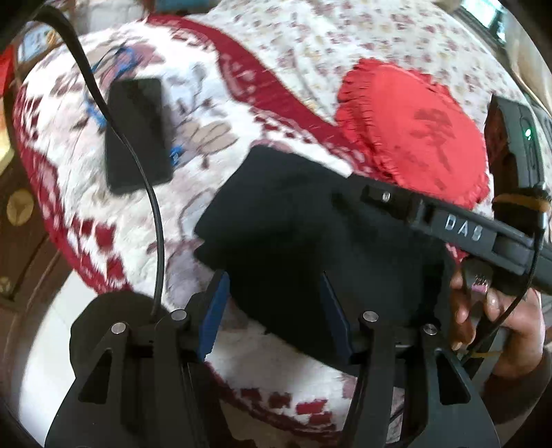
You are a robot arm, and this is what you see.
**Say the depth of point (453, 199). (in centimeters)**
31.5 cm or so.

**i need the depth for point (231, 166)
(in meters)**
About 0.227 m.

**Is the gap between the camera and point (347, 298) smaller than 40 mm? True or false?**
False.

